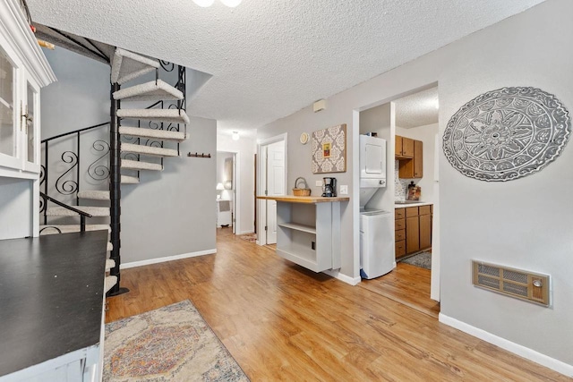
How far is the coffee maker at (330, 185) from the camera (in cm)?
301.2
